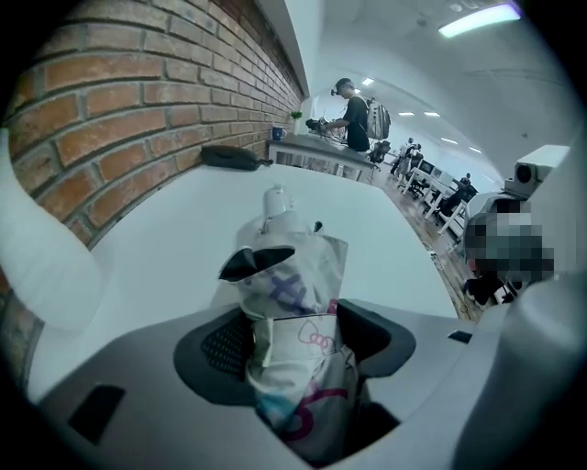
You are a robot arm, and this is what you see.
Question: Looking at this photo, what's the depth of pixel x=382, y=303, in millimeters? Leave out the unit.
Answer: 138

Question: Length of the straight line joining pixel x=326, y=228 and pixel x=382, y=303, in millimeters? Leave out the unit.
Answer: 135

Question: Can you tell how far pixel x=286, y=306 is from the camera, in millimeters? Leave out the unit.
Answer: 60

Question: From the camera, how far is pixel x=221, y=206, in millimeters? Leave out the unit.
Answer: 223

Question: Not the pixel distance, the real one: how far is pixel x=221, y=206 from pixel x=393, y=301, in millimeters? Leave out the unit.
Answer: 296

